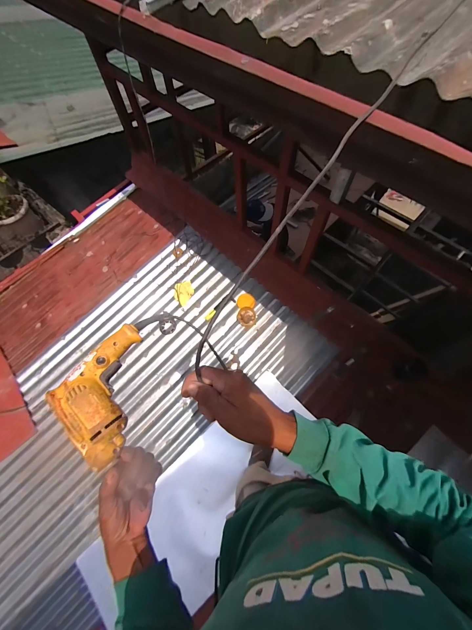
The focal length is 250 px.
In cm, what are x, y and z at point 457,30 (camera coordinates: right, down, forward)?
(41.3, -53.1, 46.5)

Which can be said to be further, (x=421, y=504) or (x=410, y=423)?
(x=410, y=423)

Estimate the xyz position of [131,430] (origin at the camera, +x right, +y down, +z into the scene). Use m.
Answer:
(-0.652, 0.722, 1.557)

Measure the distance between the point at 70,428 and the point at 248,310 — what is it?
4.388 feet

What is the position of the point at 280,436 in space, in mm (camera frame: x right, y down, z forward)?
(52, 143, 294)

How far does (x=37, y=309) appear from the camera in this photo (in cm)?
200.1

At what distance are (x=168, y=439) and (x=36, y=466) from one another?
2.942 ft

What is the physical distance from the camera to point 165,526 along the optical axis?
1.281 meters

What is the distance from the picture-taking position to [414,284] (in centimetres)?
216.8

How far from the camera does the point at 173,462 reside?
4.632 ft

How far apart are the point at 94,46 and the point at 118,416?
2318 millimetres

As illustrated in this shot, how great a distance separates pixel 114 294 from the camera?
1.876m

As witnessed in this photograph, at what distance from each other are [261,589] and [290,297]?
1.477 meters

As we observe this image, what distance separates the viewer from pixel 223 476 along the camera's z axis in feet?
4.694

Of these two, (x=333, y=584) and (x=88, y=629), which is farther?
(x=88, y=629)

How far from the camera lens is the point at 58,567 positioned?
4.487 ft

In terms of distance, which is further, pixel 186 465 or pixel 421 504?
pixel 186 465

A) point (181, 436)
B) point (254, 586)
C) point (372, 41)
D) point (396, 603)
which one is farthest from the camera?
point (181, 436)

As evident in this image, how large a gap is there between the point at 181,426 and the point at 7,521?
119.0 centimetres

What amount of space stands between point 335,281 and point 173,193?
69.28 inches

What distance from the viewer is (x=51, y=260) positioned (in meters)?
2.058

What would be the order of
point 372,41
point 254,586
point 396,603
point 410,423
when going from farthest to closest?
point 410,423
point 372,41
point 254,586
point 396,603

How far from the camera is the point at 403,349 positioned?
4.631 feet
